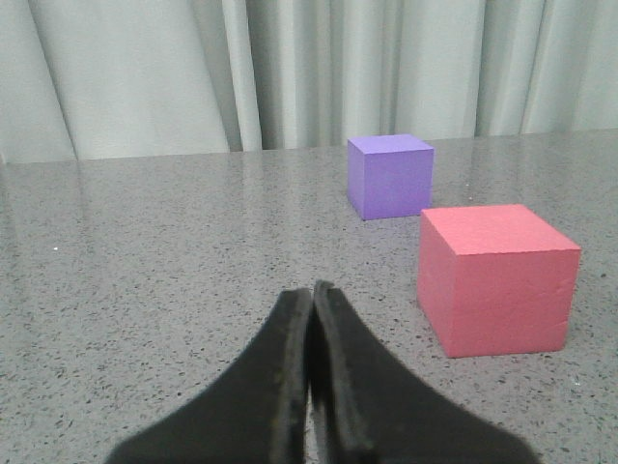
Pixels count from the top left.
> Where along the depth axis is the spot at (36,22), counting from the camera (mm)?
Its depth is about 569 millimeters.
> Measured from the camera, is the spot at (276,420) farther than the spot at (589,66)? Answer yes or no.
No.
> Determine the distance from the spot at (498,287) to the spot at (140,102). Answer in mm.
About 523 millimeters, straight-line.
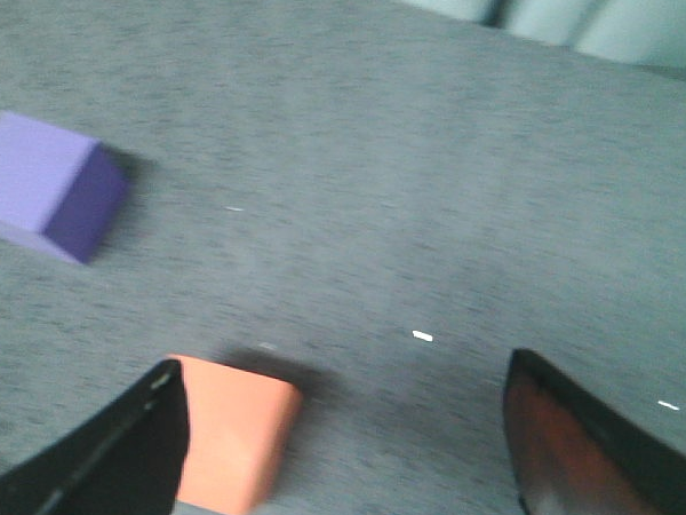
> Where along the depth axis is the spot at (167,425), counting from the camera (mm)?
Its depth is about 90 millimeters.
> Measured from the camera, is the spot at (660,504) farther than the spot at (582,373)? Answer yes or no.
No.
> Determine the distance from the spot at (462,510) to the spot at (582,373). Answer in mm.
About 104 millimeters, straight-line.
